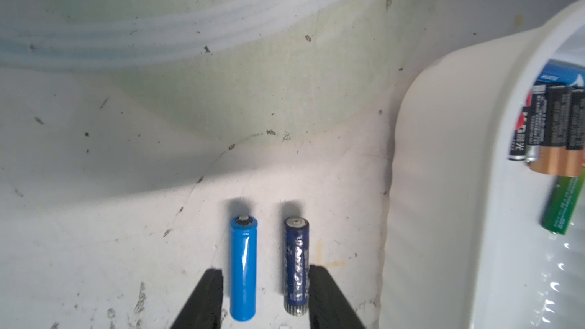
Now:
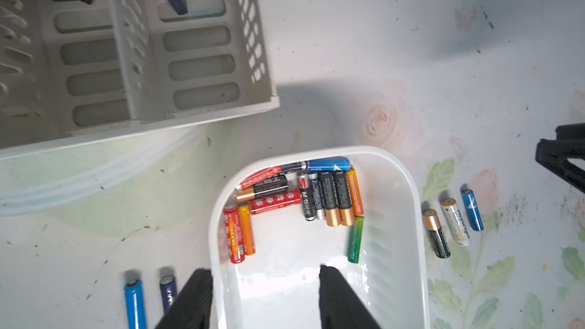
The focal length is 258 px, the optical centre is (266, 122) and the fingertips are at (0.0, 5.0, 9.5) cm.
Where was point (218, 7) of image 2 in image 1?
out of view
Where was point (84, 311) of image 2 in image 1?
[159, 255]
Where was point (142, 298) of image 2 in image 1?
[255, 245]
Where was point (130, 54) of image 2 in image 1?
out of view
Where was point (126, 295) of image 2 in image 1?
[234, 237]
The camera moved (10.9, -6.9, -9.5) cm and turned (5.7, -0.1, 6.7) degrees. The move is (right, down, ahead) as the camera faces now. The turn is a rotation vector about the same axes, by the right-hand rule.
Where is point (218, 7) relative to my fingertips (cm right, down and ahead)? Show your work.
In image 1: out of view, so can't triangulate
Depth ~ 22.8 cm
Right of the camera ~ -4.3 cm
Down from the camera ~ -9.5 cm
From the fingertips = (right, down, depth) - fingertips = (-4.3, -9.5, 22.8) - (0.0, 5.0, 9.5) = (-4.3, -14.5, 13.3) cm
Between the fingers? no
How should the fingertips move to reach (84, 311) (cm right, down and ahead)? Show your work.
In image 1: (159, 255)
Lens distortion: small
Without the rotation = (159, 255) rotated by (-5.7, 0.1, -6.7) degrees = (172, 302)
Disparity in x = 172 - 84 = 88 px
Pixels from centre = 172 - 266 = -94 px
Depth = (focal length * move right - pixels from centre * move ahead) / disparity = (258 * 10.9 - (-94) * (-9.5)) / 88 = (2812.2 - 893) / 88 = 1919.2 / 88 = 21.8 cm
Right of the camera ~ -15.4 cm
Down from the camera ~ 15.0 cm
From the fingertips = (right, down, depth) - fingertips = (-15.4, 15.0, 21.8) - (0.0, 5.0, 9.5) = (-15.4, 10.0, 12.3) cm
Between the fingers? no
